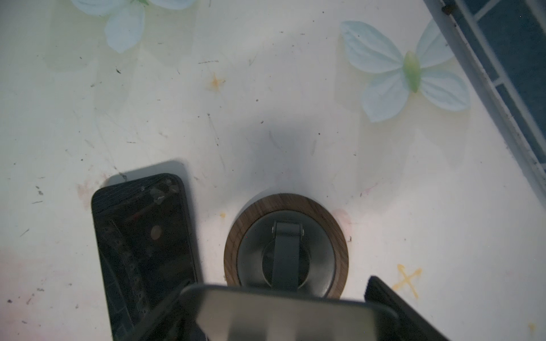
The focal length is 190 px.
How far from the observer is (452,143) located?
0.154 metres

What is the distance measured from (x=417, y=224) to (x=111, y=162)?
0.251m

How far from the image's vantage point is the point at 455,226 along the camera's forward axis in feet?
0.493

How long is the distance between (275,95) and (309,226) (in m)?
0.102

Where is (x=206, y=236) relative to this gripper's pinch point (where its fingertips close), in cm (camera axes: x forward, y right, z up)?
(5.9, -5.6, 0.7)

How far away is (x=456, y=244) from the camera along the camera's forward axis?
0.149 meters

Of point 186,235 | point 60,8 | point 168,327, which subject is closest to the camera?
point 168,327

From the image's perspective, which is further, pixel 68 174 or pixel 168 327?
pixel 68 174

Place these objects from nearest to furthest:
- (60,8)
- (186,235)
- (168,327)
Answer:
(168,327), (186,235), (60,8)

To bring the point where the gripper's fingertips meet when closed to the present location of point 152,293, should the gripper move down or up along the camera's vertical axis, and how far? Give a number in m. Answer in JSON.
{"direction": "down", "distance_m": 0.031}

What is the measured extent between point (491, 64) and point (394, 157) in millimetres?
164

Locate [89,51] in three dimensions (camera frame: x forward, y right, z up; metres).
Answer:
(0.165, -0.161, 0.101)

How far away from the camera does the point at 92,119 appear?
16.1cm

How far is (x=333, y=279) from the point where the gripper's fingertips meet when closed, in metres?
0.066

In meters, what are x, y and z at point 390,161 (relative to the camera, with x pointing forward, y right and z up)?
(0.154, 0.091, 0.013)

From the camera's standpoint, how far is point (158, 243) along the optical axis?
0.479ft

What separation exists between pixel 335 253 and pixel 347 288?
0.093 feet

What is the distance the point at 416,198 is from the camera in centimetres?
15.2

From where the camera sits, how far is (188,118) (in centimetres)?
15.9

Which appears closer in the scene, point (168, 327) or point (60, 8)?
point (168, 327)

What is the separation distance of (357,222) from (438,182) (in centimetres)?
7.1

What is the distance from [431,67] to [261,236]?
0.187 metres

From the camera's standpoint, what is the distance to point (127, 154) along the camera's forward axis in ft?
0.521

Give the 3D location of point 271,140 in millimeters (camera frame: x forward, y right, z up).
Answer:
(157, -5, 28)

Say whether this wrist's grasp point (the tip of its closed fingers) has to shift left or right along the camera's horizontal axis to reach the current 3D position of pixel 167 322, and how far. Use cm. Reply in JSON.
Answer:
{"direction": "left", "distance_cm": 4.0}

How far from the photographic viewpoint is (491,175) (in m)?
0.152
